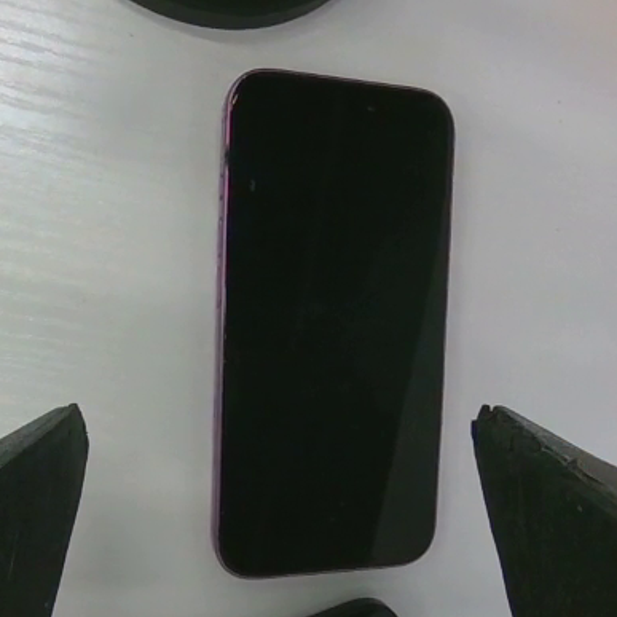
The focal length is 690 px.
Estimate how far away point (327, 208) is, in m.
0.202
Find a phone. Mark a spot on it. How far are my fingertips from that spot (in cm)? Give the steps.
Where the fingertips would meet: pixel (279, 421), depth ≈ 15.0 cm
Phone: pixel (338, 145), depth ≈ 20.2 cm
Ahead = object depth − fingertip depth = 20.2 − 15.0 = 5.2 cm
Right of the fingertips ≈ 1.7 cm
Down from the fingertips ≈ -7.5 cm
Total distance = √(ahead² + right² + down²) = √(5.2² + 1.7² + (-7.5)²) = 9.3 cm
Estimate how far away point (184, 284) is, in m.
0.198
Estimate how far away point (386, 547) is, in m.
0.213
